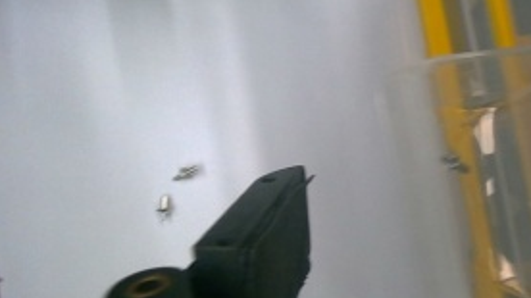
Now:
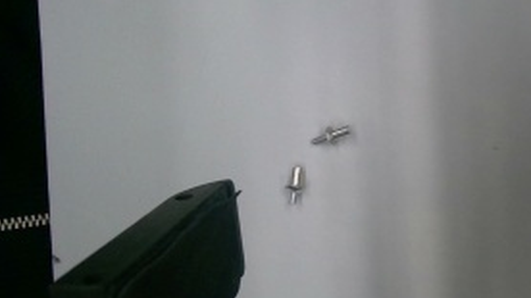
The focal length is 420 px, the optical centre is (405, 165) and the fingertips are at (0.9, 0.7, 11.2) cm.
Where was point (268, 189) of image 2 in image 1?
[145, 213]
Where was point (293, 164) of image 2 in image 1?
[161, 195]
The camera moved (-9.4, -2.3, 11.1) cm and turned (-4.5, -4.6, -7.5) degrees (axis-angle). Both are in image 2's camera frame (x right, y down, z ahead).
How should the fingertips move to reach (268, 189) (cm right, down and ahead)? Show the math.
Same point in image 1: (145, 213)
Lens distortion: small
With the camera's turn undone = (145, 213) rotated by (4.5, 4.6, 7.5) degrees = (188, 148)
Parallax in x = 188 − 268 = -80 px
Pixels from centre = 188 − 405 = -217 px
Depth = (focal length × move right − pixels from centre × move ahead) / parallax = (420 × (-9.4) − (-217) × 11.1) / (-80) = (-3948 − (-2408.7)) / (-80) = -1539.3 / (-80) = 19.2 cm
Right of the camera = (x − centre x) × depth / focal length = (268 − 405) × 19.2 / 420 = -6.3 cm
Down from the camera = (y − centre y) × depth / focal length = (189 − 165) × 19.2 / 420 = 1.1 cm
Offset = (right, down, depth) − fingertips = (-6.3, 1.1, 19.2) − (0.9, 0.7, 11.2) = (-7.2, 0.4, 8.0) cm
Between the fingers? no
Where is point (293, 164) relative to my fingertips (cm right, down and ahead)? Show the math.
Same point in image 1: (161, 195)
Lens distortion: small
With the camera's turn undone = (161, 195) rotated by (4.5, 4.6, 7.5) degrees = (204, 133)
Parallax in x = 204 − 293 = -89 px
Pixels from centre = 204 − 405 = -201 px
Depth = (focal length × move right − pixels from centre × move ahead) / parallax = (420 × (-9.4) − (-201) × 11.1) / (-89) = (-3948 − (-2231.1)) / (-89) = -1716.9 / (-89) = 19.3 cm
Right of the camera = (x − centre x) × depth / focal length = (293 − 405) × 19.3 / 420 = -5.1 cm
Down from the camera = (y − centre y) × depth / focal length = (164 − 165) × 19.3 / 420 = 0.0 cm
Offset = (right, down, depth) − fingertips = (-5.1, 0.0, 19.3) − (0.9, 0.7, 11.2) = (-6.0, -0.7, 8.1) cm
Between the fingers? no
